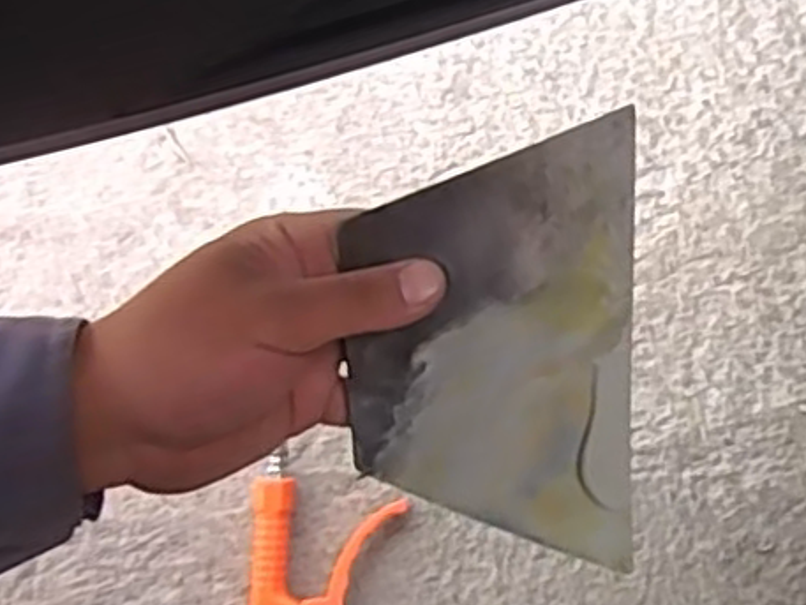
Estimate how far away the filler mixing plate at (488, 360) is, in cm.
38.2
